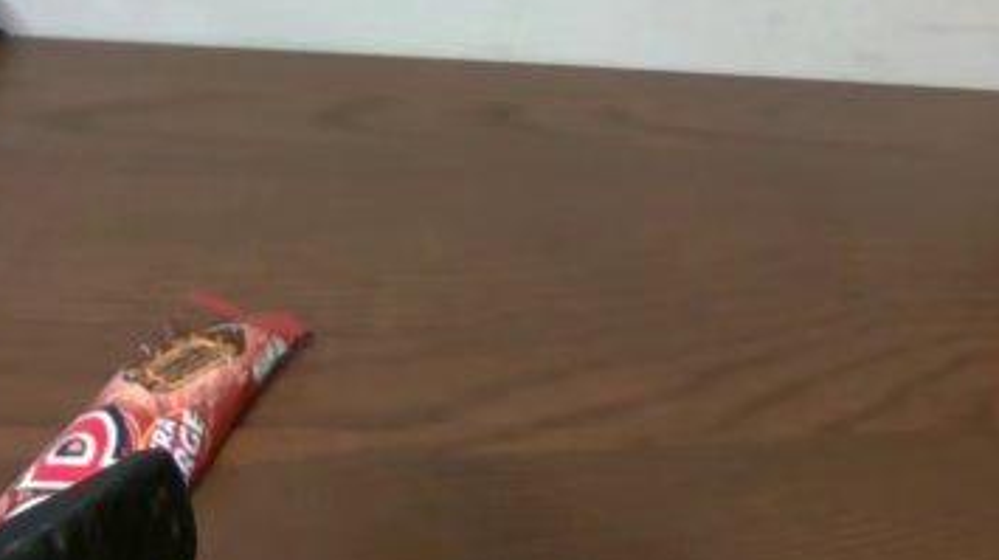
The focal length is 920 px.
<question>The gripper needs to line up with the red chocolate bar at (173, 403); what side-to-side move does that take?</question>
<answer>0.145 metres left</answer>
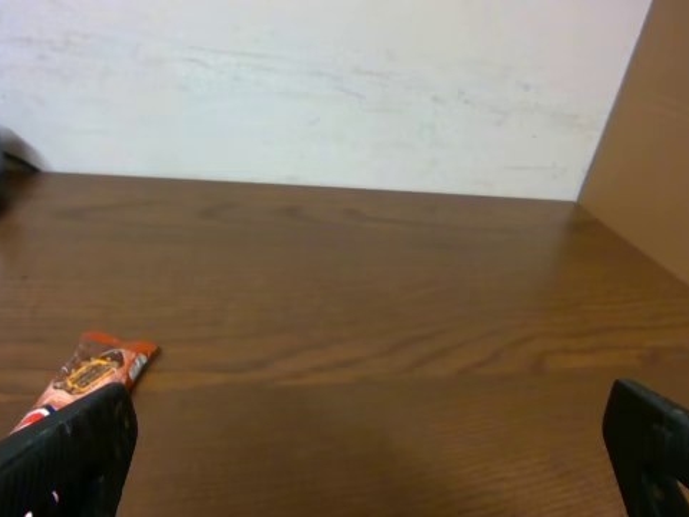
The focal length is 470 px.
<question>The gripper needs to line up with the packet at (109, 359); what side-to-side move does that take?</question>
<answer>0.165 metres left</answer>
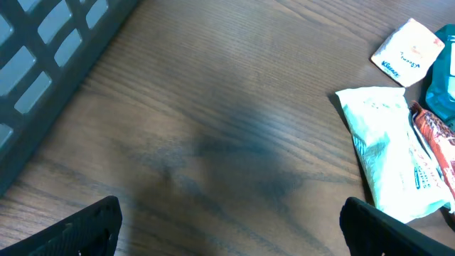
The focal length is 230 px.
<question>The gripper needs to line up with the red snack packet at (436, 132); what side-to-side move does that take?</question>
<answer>0.195 metres right</answer>
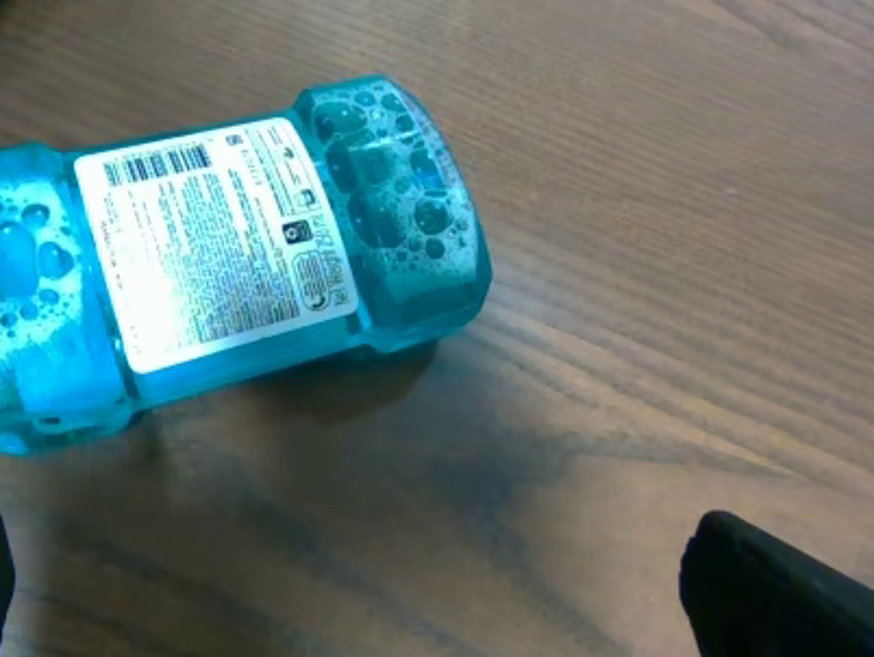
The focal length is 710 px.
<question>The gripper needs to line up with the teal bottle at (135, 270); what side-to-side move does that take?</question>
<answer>0.045 metres left</answer>
